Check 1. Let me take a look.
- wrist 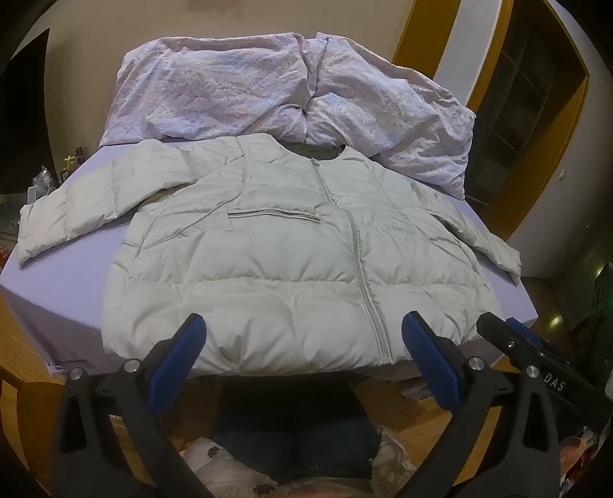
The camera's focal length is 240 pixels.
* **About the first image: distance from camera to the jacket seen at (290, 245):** 25.9 cm.
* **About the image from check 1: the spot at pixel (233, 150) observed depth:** 45.2 cm.
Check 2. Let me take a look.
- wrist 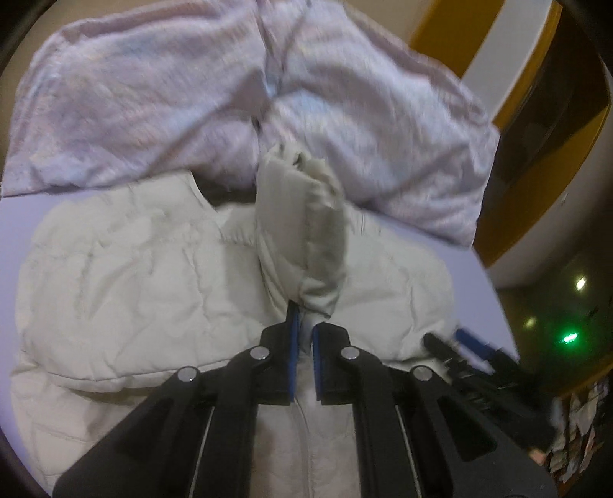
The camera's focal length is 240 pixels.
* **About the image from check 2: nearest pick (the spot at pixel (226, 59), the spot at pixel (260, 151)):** The spot at pixel (226, 59).
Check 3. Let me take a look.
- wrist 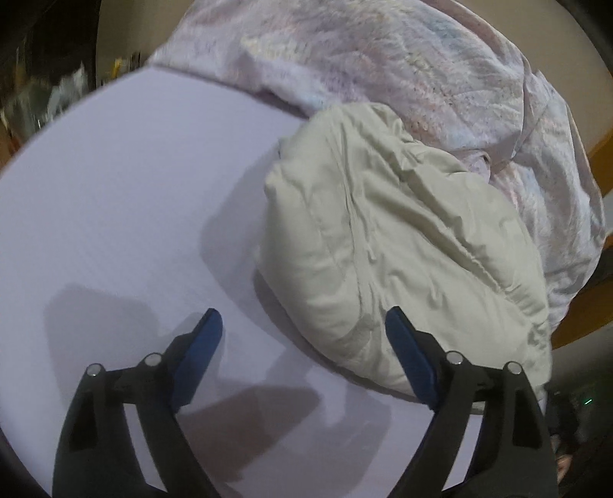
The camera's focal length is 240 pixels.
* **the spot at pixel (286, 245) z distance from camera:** 10.6 cm.
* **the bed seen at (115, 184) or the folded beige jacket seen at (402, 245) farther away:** The folded beige jacket.
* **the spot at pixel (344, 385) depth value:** 14.0 cm.
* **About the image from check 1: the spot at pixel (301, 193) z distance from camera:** 35.7 cm.
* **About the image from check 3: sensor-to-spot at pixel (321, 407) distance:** 12.7 cm.
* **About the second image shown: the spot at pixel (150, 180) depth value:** 26.2 cm.
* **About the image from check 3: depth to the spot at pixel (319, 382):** 13.5 cm.
